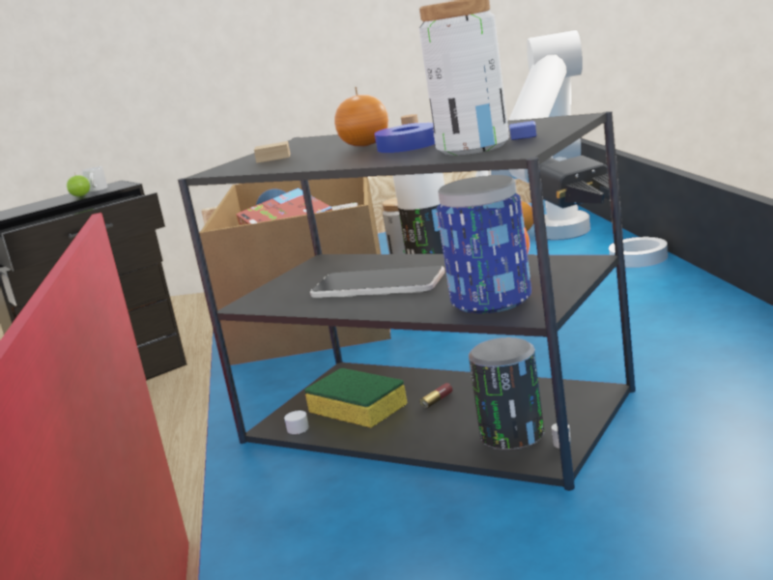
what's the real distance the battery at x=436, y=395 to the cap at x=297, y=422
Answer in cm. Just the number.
18.0
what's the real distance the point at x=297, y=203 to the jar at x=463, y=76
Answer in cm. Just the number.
64.7
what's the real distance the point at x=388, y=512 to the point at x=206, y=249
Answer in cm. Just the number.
58.8
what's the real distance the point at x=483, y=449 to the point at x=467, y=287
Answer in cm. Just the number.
20.1
